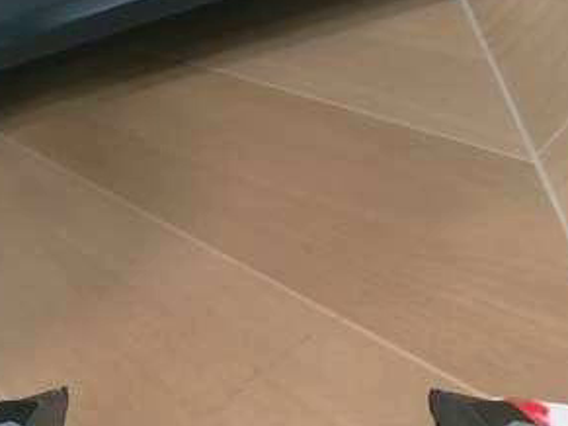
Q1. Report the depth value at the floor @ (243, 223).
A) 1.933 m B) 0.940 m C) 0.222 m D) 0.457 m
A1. D

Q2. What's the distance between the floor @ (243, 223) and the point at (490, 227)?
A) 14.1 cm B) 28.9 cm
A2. A

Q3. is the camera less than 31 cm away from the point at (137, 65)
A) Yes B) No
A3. B

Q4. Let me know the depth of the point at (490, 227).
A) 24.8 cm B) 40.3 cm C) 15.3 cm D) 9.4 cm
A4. B

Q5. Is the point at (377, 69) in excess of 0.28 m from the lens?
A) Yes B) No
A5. A

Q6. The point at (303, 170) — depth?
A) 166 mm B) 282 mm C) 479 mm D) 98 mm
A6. C

